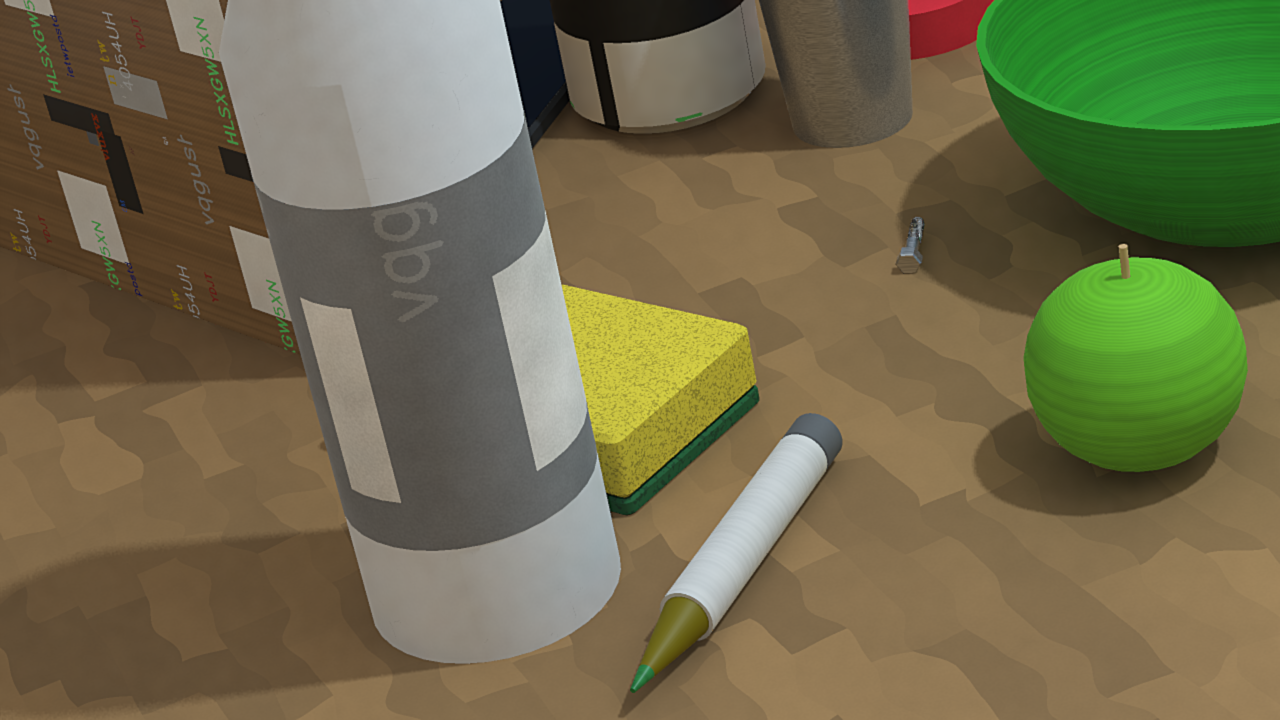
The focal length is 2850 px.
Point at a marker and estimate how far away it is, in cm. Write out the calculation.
Position in the image: (740, 542)
Edges: (707, 539), (753, 572)
Size in pixels = √((753 - 707)² + (572 - 539)²) = 57 px
Actual size ≈ 1.6 cm
Depth = focal length × actual size / size in pixels = 2850 × 1.6 / 57 = 80.0 cm
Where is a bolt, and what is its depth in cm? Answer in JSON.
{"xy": [911, 249], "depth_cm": 96.8}
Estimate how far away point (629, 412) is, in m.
0.868
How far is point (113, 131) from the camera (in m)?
1.007
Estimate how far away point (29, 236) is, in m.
1.089
